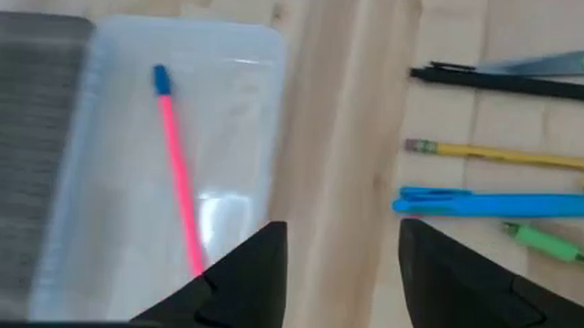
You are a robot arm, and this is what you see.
Prompt: From the wrist cam's point of view, where is the pink pencil at <161, 74> relative to the gripper's aim, horizontally and vertically? (Unit: cm)
Response: 11.4cm left and 0.9cm up should do it.

Prompt: Along the gripper's axis, how far is the pink pencil at <161, 74> ahead of the jaws? (Unit: cm)
Response: 22.1cm along the approach axis.

